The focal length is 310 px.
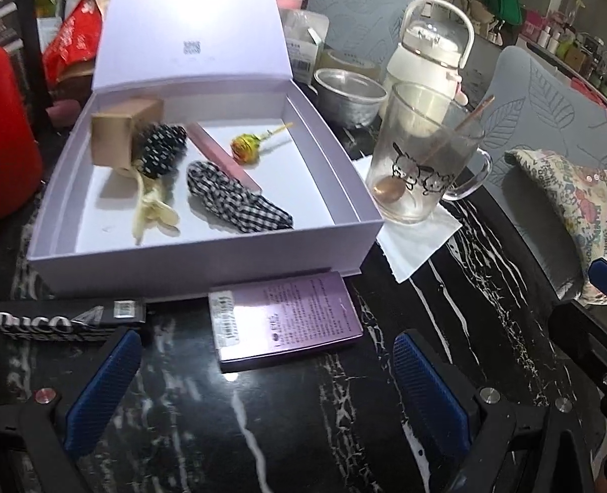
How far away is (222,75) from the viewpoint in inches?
11.06

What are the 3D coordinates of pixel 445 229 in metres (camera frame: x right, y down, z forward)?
(0.143, -0.016, 0.286)

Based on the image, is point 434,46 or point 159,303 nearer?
point 159,303

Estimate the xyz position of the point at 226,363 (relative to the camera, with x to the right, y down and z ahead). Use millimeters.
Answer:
(-45, 71, 173)

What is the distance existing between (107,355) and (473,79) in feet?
7.371

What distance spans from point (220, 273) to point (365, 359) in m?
0.110

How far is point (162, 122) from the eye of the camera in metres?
0.295

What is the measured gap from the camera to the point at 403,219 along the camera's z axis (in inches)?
10.65

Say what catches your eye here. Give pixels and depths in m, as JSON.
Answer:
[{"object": "open lilac box", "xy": [215, 257], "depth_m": 0.167}, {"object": "yellow clip", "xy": [153, 211], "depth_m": 0.214}, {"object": "spoon", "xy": [390, 190], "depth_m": 0.253}, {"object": "small brown carton", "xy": [123, 139], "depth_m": 0.195}, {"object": "black Duco box", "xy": [65, 319], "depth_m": 0.137}, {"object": "purple flat box", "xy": [286, 319], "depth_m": 0.182}]

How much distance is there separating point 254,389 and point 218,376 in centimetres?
2.3

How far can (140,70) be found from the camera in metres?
0.251

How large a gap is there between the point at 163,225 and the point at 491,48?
2312 mm

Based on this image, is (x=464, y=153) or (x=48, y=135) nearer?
(x=464, y=153)

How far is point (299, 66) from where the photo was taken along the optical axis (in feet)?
1.385

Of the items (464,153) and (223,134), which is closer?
(464,153)

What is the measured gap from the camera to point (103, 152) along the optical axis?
195 millimetres

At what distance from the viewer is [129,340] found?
0.093 meters

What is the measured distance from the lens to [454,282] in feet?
0.819
